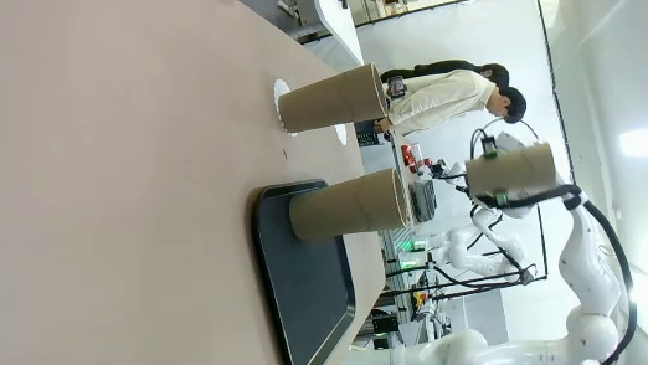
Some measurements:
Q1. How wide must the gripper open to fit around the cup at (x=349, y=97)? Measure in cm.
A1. I'd put it at 7.1 cm.

